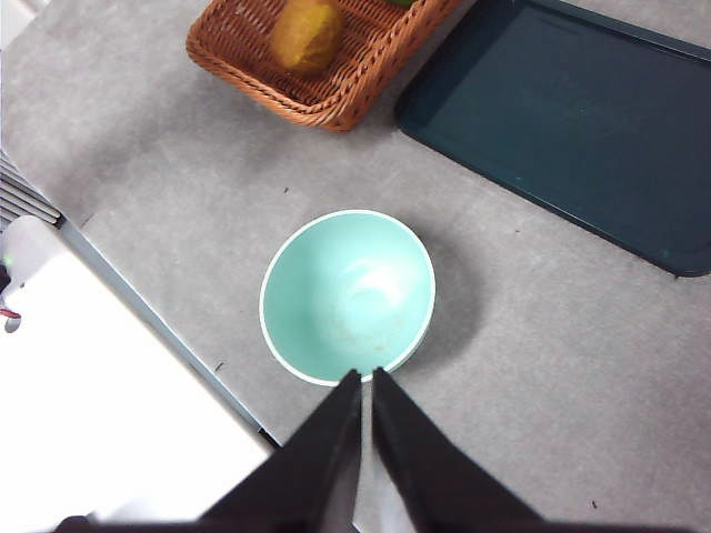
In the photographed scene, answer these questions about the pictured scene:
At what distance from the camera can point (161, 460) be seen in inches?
14.85

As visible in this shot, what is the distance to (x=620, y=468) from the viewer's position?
294mm

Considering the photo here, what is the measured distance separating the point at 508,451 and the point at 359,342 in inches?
4.80

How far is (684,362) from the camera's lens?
0.304 meters

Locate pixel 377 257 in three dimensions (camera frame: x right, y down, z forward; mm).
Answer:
(10, -6, 379)

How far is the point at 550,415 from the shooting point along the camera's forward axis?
0.315 meters

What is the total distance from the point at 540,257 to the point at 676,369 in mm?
106

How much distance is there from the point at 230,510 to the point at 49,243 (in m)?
0.518

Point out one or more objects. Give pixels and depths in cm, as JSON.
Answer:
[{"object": "teal bowl", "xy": [347, 297], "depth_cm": 38.2}]

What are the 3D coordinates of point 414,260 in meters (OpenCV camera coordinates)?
(0.035, -0.003, 0.348)

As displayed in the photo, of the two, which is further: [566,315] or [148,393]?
[148,393]

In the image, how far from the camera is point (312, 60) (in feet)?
1.391

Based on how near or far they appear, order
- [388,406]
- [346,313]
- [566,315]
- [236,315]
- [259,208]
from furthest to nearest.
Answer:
[259,208], [236,315], [346,313], [566,315], [388,406]

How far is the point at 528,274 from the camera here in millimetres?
350

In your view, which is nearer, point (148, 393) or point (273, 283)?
point (273, 283)

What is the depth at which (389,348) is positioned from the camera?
0.349 meters

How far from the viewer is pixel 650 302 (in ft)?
1.054

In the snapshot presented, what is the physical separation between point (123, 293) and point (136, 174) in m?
0.123
